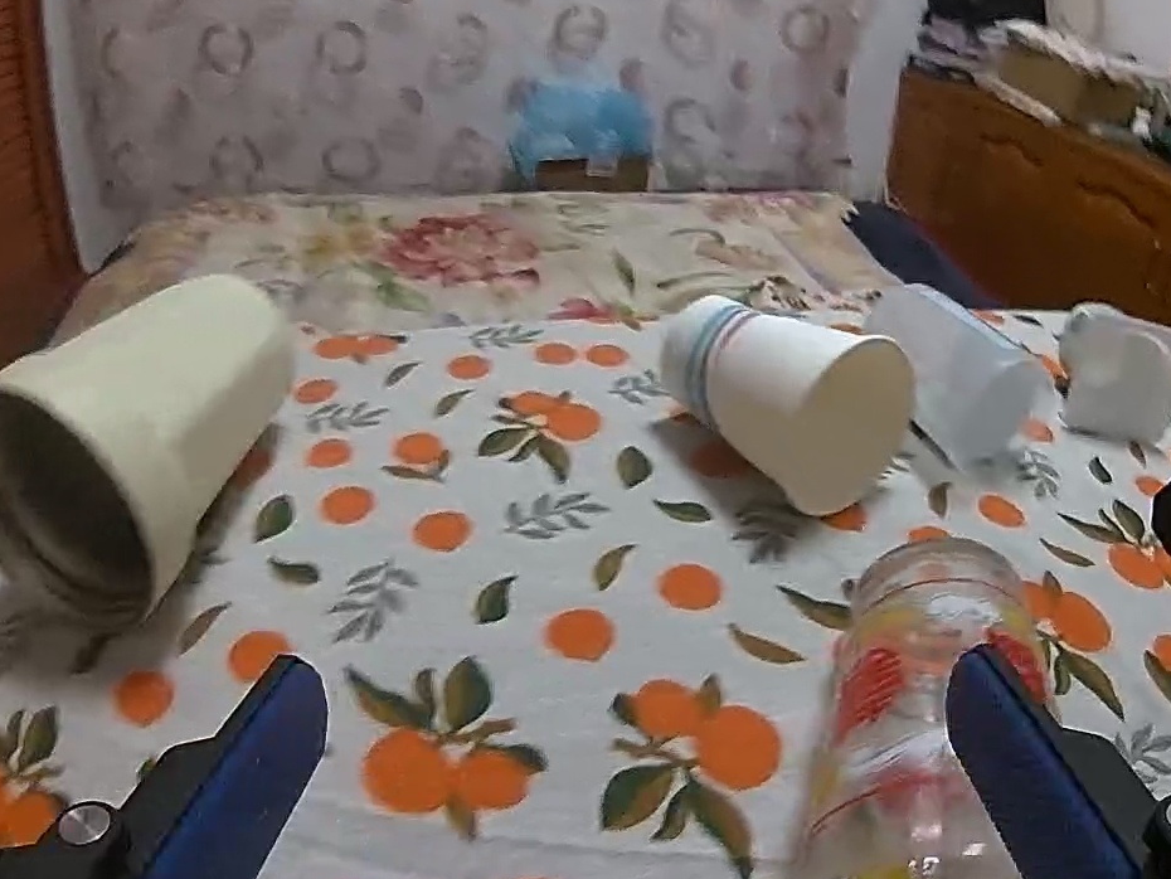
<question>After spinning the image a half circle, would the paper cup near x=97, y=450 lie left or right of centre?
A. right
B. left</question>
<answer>A. right</answer>
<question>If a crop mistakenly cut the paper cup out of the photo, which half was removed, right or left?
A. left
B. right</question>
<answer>A. left</answer>
